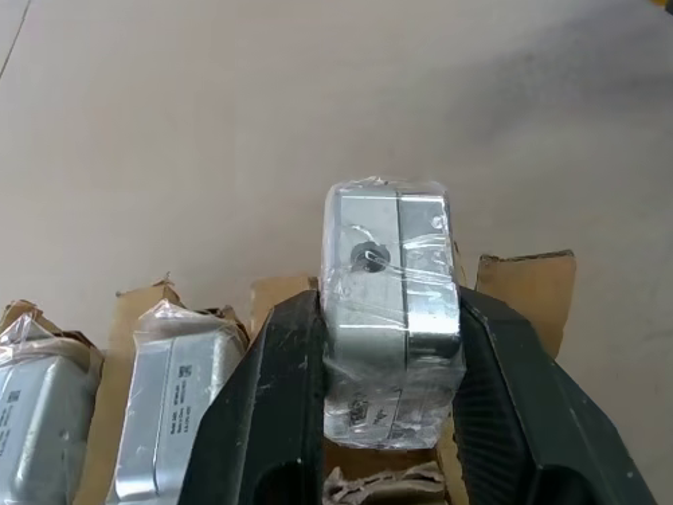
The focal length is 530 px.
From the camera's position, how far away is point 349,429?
9.8 centimetres

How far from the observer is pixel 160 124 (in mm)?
261

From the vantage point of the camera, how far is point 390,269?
8.5cm

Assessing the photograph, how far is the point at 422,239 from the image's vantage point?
0.089 m

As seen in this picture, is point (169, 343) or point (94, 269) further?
point (94, 269)

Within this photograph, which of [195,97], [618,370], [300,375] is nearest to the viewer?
[300,375]

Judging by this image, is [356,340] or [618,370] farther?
[618,370]

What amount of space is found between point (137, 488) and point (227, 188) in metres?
0.138

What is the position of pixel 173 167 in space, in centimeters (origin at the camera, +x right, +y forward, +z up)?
(-7.4, 23.9, 3.9)

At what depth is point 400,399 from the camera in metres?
0.088

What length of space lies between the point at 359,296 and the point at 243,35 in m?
0.257

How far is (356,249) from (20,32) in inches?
14.57

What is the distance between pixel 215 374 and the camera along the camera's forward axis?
128 mm

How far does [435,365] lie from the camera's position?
0.081m

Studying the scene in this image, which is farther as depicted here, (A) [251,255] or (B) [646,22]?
(B) [646,22]

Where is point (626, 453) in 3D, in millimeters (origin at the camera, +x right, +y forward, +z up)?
(34, 62, -23)

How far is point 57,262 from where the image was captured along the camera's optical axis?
0.706ft

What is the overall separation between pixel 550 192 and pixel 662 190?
39mm

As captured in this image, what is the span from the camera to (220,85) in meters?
0.273

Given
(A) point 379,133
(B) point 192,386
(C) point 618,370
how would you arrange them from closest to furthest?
(B) point 192,386
(C) point 618,370
(A) point 379,133

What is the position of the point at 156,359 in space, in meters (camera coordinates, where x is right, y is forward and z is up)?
(-0.045, 0.132, -0.027)

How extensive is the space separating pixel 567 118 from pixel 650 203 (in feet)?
0.171

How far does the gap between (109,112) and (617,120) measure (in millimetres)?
241
